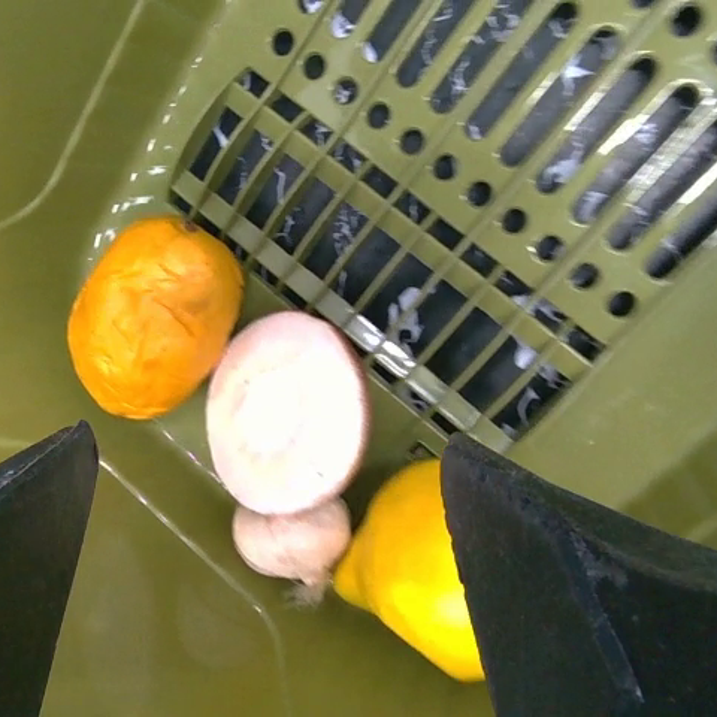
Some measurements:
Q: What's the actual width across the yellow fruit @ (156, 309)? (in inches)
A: The estimated width of the yellow fruit @ (156, 309) is 2.3 in.
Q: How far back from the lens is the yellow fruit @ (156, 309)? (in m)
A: The estimated depth of the yellow fruit @ (156, 309) from the camera is 0.231 m.
